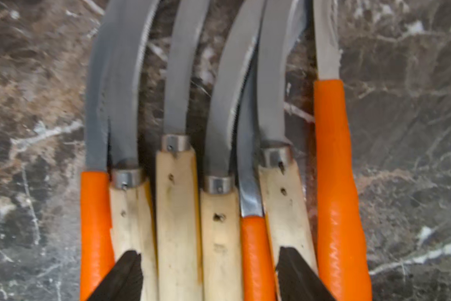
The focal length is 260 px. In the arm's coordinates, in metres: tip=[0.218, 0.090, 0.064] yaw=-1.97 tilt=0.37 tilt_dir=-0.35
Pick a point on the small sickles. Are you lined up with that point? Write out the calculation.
Small sickles: at (177, 226)
Spot straight below the gripper: (213, 216)
Gap right in the image: about -0.018 m
Gap up in the image: about -0.003 m
Image right, in the arm's axes = (cos(yaw), sin(yaw)) = (cos(-1.97), sin(-1.97)) = (-0.389, -0.921)
Image up, in the arm's axes = (-sin(yaw), cos(yaw)) = (0.921, -0.389)
Move = gap right * image right + gap up * image up = -0.018 * (-0.389, -0.921) + (-0.003) * (0.921, -0.389) = (0.004, 0.018) m
New position = tip + move = (0.218, 0.090) + (0.004, 0.018) = (0.222, 0.108) m
Distance to move = sqrt(0.004^2 + 0.018^2) = 0.018 m
Lined up (within 0.02 m)? 0.018 < 0.02, so yes
